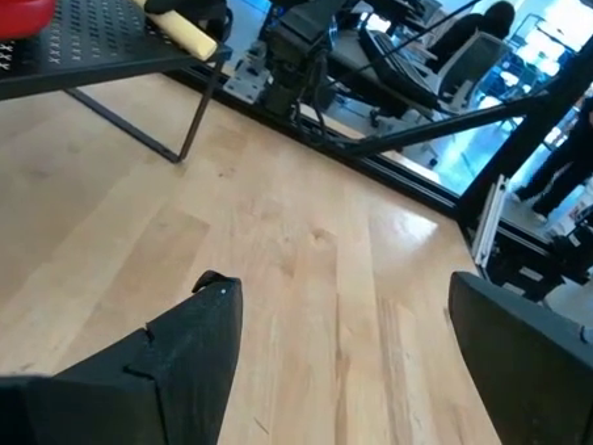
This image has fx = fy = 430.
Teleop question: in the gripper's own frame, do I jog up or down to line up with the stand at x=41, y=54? Up.
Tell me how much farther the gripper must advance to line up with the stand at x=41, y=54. 15.7cm.
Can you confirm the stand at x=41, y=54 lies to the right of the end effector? No.
